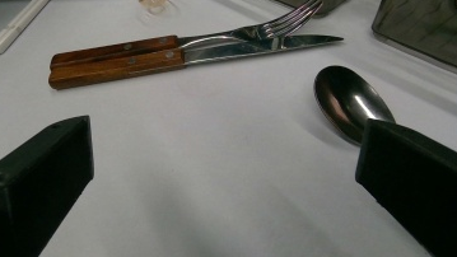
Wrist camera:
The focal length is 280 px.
The distance separating the metal spoon at [350, 101] and the knife handle at [116, 68] is roughly 14.6 centimeters.
The physical length of the knife handle at [116, 68] comes to roughly 9.8 centimeters.
